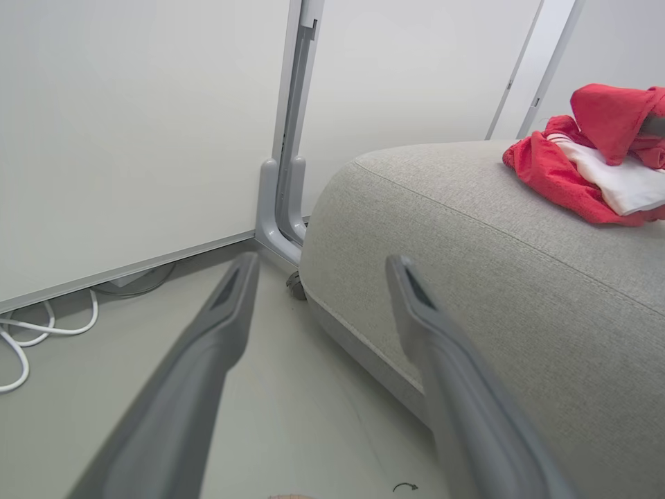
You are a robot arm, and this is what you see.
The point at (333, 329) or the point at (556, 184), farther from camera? The point at (333, 329)
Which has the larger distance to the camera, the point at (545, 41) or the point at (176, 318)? The point at (545, 41)
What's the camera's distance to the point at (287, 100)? 63.7 cm
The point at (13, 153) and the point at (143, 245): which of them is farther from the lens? The point at (143, 245)
